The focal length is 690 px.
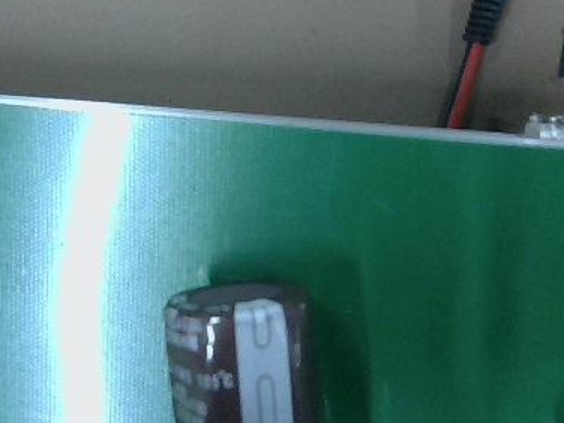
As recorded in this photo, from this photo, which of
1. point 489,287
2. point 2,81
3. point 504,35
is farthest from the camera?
point 2,81

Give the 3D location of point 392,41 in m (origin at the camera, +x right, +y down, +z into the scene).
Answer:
(0.034, -0.052, 0.211)

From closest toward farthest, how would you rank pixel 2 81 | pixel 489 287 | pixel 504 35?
1. pixel 489 287
2. pixel 504 35
3. pixel 2 81

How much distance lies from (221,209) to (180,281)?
2.0 centimetres

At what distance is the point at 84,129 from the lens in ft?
0.53

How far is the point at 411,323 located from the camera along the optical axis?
0.15 meters

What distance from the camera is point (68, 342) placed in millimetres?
168

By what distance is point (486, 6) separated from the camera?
0.20 meters

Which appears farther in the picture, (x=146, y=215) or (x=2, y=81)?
(x=2, y=81)

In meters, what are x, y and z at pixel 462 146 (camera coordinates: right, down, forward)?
(0.039, -0.014, 0.148)

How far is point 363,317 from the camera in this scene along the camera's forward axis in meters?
0.16

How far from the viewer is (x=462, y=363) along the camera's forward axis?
0.506 ft

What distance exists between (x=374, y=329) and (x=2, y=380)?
0.304 ft

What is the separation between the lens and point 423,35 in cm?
20.9

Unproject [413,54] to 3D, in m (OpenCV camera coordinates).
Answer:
(0.040, -0.048, 0.210)

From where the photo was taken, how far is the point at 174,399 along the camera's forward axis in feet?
0.50

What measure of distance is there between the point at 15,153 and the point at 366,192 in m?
0.08

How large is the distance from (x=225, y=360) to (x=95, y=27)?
0.431 feet

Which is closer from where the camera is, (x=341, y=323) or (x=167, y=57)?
(x=341, y=323)

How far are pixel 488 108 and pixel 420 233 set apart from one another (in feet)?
0.24

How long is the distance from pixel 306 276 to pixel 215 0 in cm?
10.4

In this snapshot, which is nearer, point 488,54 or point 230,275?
point 230,275

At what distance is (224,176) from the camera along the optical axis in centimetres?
15.7
